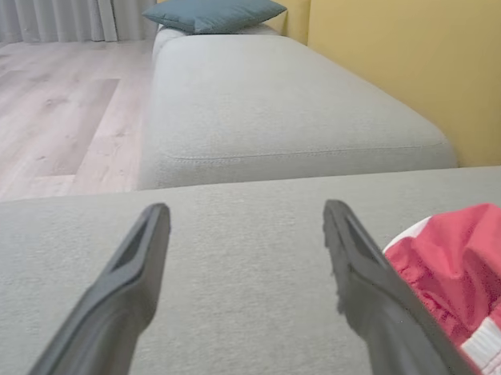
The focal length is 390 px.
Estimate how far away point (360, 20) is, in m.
1.127
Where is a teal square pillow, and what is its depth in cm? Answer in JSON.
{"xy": [221, 9], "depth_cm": 162.7}
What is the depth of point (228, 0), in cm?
172.2
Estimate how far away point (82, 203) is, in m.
0.428
